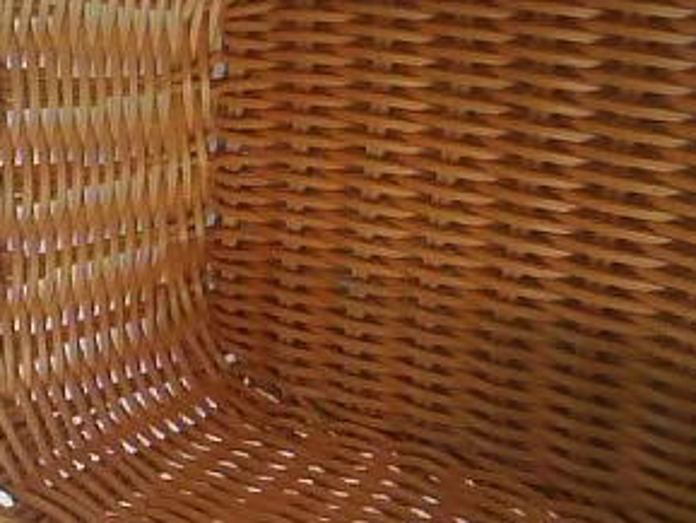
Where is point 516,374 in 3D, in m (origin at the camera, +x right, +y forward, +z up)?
(0.040, 0.297, -0.028)

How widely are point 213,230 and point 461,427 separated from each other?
0.294 feet

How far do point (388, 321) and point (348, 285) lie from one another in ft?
0.048

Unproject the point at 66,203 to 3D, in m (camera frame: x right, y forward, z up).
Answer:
(-0.074, 0.318, 0.015)

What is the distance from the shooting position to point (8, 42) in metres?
0.294

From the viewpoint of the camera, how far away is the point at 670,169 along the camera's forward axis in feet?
0.883

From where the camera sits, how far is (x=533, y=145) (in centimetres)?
28.6

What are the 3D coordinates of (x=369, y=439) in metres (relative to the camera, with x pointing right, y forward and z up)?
(0.006, 0.325, -0.048)

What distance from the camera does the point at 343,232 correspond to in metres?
0.319

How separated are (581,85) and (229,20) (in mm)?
99

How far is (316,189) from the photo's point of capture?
322 mm

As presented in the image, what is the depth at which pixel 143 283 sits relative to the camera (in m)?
0.339

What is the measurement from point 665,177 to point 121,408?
0.156 meters

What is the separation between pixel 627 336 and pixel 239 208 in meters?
0.111

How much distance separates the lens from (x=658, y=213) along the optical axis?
271mm

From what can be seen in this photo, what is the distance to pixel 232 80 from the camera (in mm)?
329

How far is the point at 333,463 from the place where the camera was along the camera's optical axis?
1.048 feet

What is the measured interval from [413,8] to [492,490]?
119 millimetres
